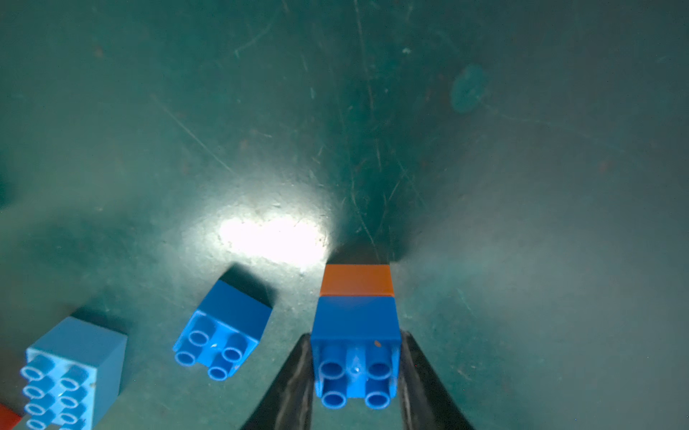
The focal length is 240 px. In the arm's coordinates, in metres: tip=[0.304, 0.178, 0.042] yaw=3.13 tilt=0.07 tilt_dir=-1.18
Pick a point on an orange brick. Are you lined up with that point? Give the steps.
Orange brick: at (348, 280)
Where the gripper would land: (351, 348)
Gap right in the image ≈ -0.002 m
Gap up in the image ≈ 0.013 m
Image right, in the arm's axes = (cos(yaw), sin(yaw)) = (cos(3.13), sin(3.13)) = (-1.000, 0.012)
Image up, in the arm's axes = (-sin(yaw), cos(yaw)) = (-0.012, -1.000)
Move = gap right × image right + gap up × image up = -0.002 × (-1.000, 0.012) + 0.013 × (-0.012, -1.000) = (0.002, -0.013) m
Goal = tip + move = (0.304, 0.178) + (0.002, -0.013) = (0.306, 0.165) m
Distance to move = √(0.002² + (-0.013)²) = 0.013 m
Lined up (within 0.02 m)? 0.013 < 0.02, so yes
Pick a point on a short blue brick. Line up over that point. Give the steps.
Short blue brick: at (221, 335)
Where the gripper would land: (351, 348)
Gap right in the image ≈ -0.063 m
Gap up in the image ≈ -0.012 m, ignoring height (the point only appears above the landing spot because of the viewpoint)
Image right, in the arm's axes = (cos(yaw), sin(yaw)) = (cos(3.13), sin(3.13)) = (-1.000, 0.012)
Image up, in the arm's axes = (-sin(yaw), cos(yaw)) = (-0.012, -1.000)
Move = gap right × image right + gap up × image up = -0.063 × (-1.000, 0.012) + (-0.012) × (-0.012, -1.000) = (0.063, 0.011) m
Goal = tip + move = (0.304, 0.178) + (0.063, 0.011) = (0.367, 0.189) m
Distance to move = √(0.063² + 0.011²) = 0.064 m
Lined up to begin with (within 0.02 m)? 0.064 ≥ 0.02, so no
